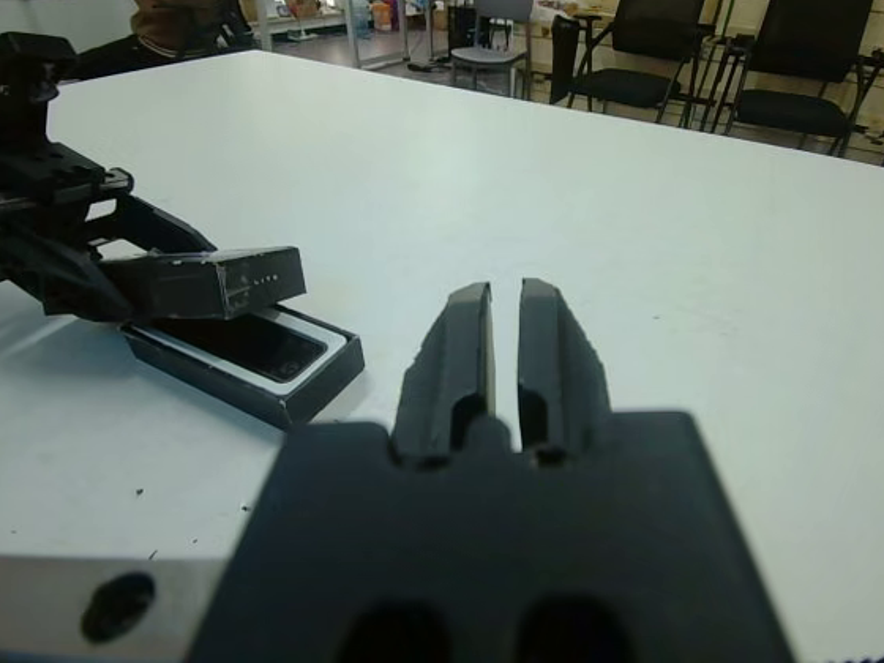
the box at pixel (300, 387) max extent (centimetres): 9.6
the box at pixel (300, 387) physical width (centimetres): 4.6
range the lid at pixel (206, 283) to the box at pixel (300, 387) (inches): 2.5
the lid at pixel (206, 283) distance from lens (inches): 8.1
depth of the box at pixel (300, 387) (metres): 0.199
